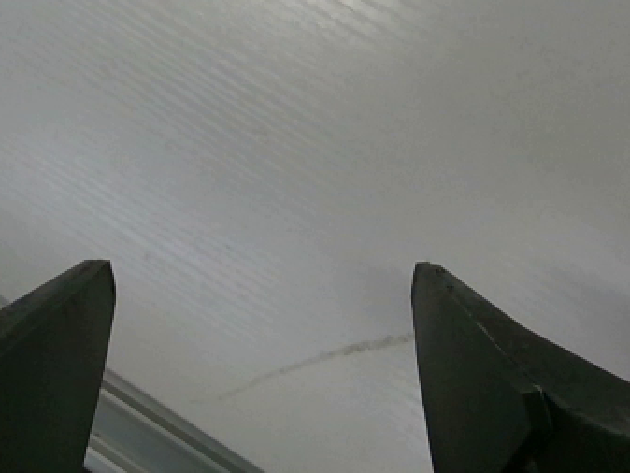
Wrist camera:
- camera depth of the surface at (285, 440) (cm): 29.1
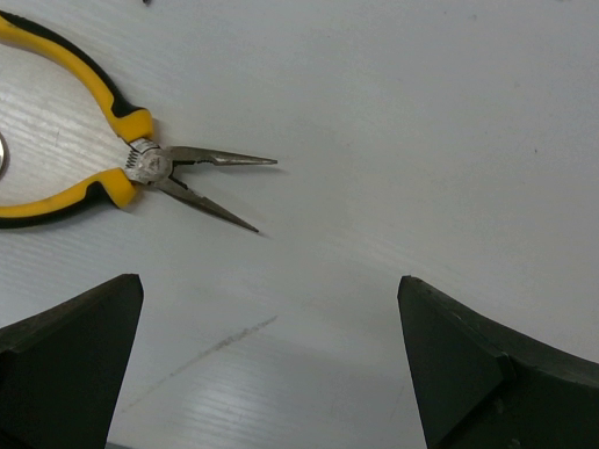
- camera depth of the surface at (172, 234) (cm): 23.0
